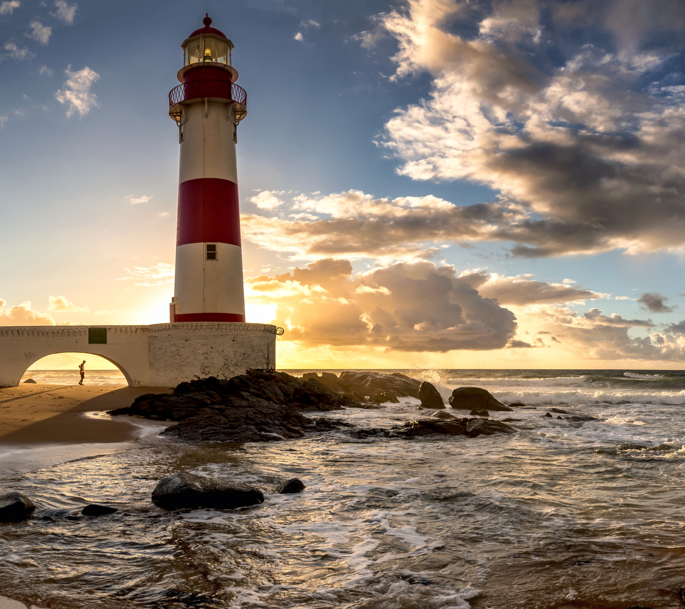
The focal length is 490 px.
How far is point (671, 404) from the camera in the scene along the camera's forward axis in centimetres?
2553

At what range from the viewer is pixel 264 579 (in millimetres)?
4375

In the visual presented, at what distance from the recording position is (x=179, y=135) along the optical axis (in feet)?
68.4

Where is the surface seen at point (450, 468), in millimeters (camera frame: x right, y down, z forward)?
(2011, 3055, 9195)

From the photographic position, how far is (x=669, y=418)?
62.0 ft

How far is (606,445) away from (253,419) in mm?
9020

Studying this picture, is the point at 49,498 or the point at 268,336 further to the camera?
the point at 268,336

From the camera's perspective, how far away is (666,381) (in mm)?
40375

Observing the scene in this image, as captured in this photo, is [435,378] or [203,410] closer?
[203,410]

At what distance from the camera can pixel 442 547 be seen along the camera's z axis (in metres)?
5.26

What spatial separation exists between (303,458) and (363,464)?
51.4 inches

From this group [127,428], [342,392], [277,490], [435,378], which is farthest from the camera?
[435,378]

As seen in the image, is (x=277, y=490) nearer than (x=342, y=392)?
Yes

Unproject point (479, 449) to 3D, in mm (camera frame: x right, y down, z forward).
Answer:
(3197, 3369, 11477)

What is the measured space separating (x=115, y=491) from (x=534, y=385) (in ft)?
133

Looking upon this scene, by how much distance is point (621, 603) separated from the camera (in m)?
4.07

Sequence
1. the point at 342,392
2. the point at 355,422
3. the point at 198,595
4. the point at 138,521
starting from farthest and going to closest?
the point at 342,392 > the point at 355,422 > the point at 138,521 > the point at 198,595

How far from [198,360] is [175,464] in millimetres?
10261

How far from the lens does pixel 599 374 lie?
68.9 metres

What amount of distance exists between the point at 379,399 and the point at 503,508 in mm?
17270

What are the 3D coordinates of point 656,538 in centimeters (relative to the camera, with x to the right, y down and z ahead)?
(355, 265, 558)

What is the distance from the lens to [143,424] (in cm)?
1345

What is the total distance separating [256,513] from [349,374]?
82.6ft
